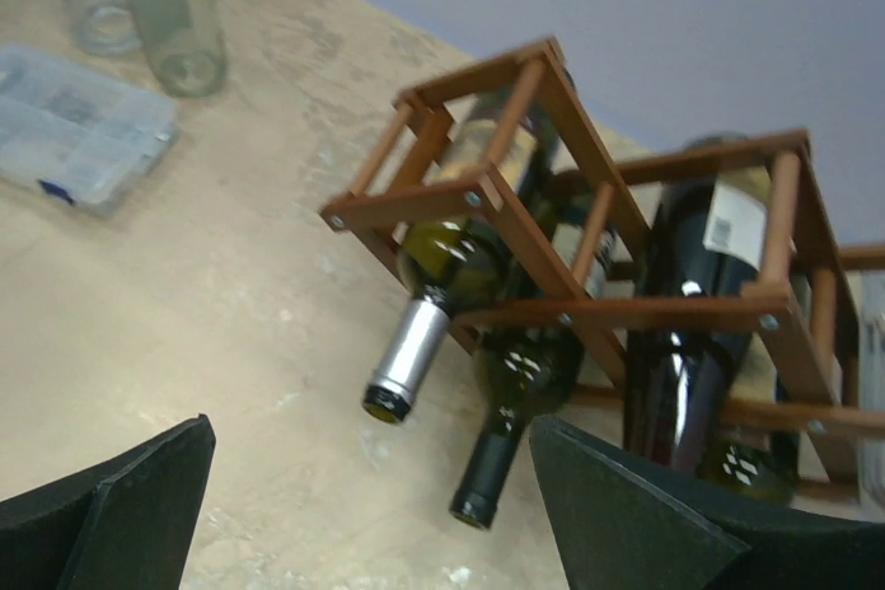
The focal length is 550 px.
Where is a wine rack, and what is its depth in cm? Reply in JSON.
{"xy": [533, 78], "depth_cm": 32.0}
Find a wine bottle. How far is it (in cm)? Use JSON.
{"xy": [454, 253], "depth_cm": 33.3}
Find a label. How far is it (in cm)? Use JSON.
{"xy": [735, 220], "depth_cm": 34.2}
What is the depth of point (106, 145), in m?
0.518
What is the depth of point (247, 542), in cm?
40.4
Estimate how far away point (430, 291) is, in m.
0.331
